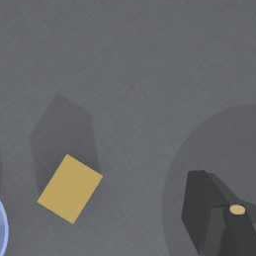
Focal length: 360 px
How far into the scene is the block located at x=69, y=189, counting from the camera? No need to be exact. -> Somewhere near 0.30m.
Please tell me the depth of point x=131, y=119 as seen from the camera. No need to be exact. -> Somewhere near 0.34m.
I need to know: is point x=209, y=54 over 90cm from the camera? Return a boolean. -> False
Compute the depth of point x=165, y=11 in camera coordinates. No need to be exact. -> I'd estimate 0.36m.
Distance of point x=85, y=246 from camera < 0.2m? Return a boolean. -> False
